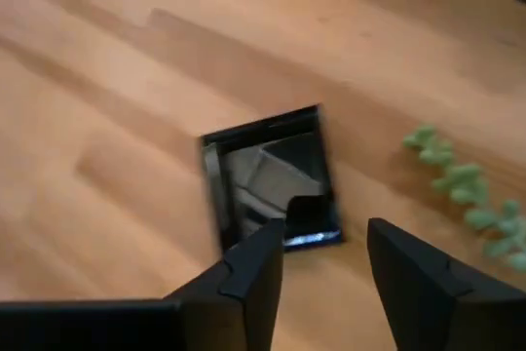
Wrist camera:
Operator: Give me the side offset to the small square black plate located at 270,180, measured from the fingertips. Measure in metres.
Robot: Close to 0.025 metres to the left.
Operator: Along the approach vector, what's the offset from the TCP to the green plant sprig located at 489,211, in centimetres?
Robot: 2.7 centimetres.
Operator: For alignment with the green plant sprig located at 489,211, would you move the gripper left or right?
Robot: Right.
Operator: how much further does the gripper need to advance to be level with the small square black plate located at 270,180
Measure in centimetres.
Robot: Approx. 4.9 centimetres.
